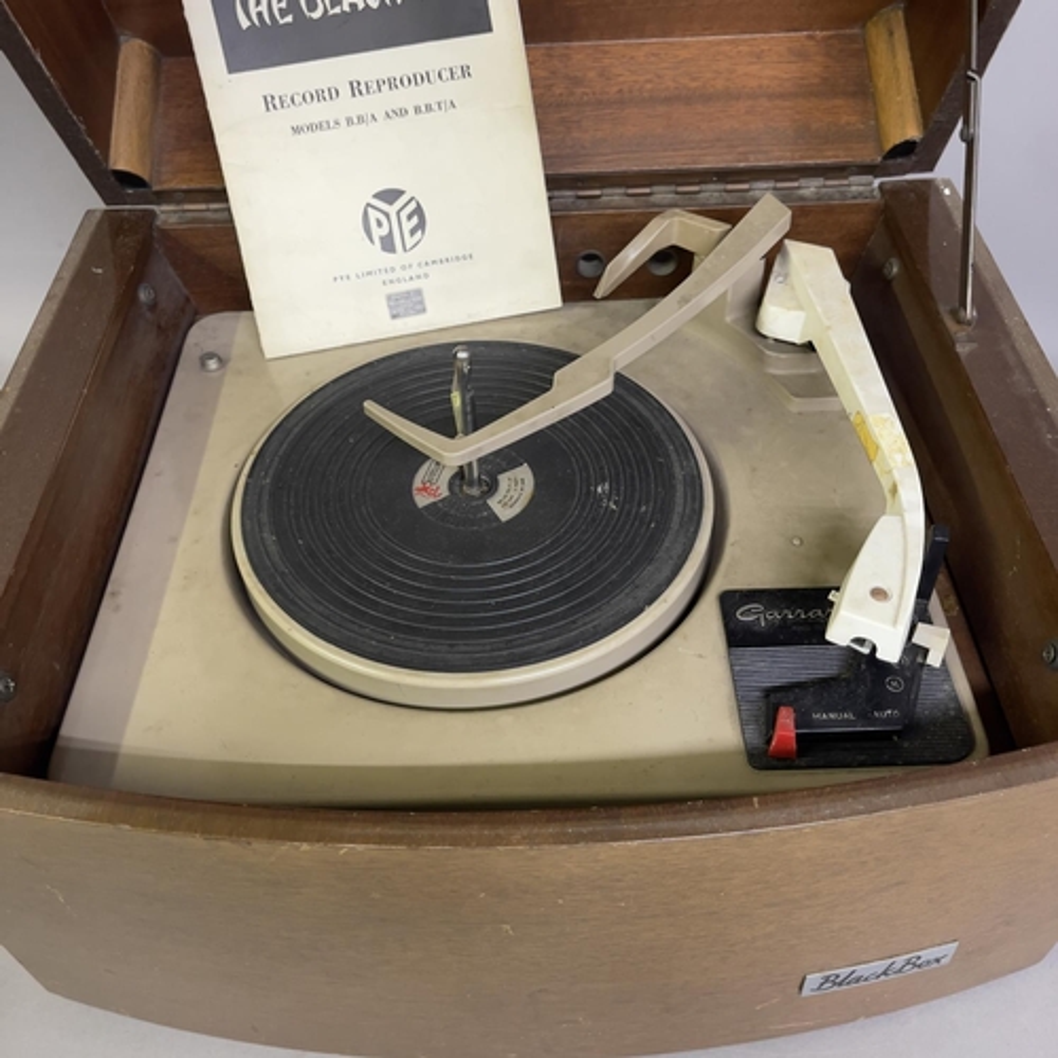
### How far into the scene is pixel (790,466), counting from the camera?
[1] 1.50 m [2] 0.81 m [3] 5.11 m [4] 2.76 m
2

### For my depth test, please say which of pixel (453,216) and pixel (58,726) is the farther object.
[1] pixel (58,726) [2] pixel (453,216)
2

### Please tell me the depth of the turntable spindle at pixel (464,417) as seen from the camera.
[1] 1.33 m [2] 0.25 m [3] 0.44 m [4] 0.77 m
4

### Could you estimate how far the turntable platter at pixel (462,553) is from the camera?
[1] 0.76 m [2] 0.42 m [3] 0.23 m [4] 1.38 m
1

### So how far away from us is pixel (96,739) in this picture?
[1] 0.16 m [2] 0.44 m [3] 0.26 m [4] 0.72 m
4

### how far between the turntable spindle at pixel (464,417) and the turntable platter at pixel (462,553)
[1] 0.27 m [2] 0.59 m [3] 0.13 m [4] 0.06 m
4

